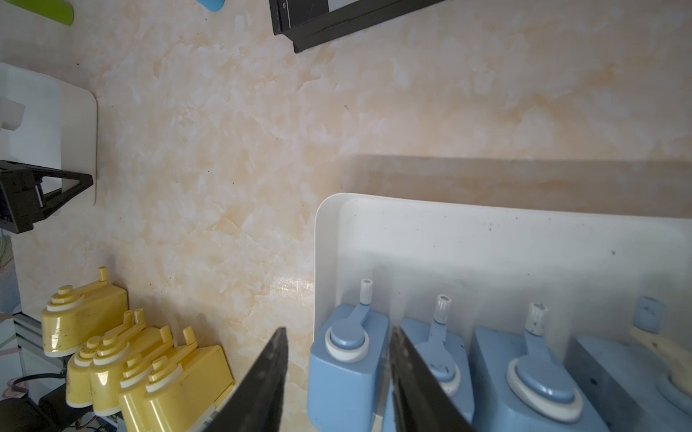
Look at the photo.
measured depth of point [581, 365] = 6.9 in.
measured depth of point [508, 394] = 6.0 in.
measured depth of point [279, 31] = 8.1 in.
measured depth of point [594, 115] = 6.7 in.
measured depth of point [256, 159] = 10.7 in.
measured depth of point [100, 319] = 14.0 in.
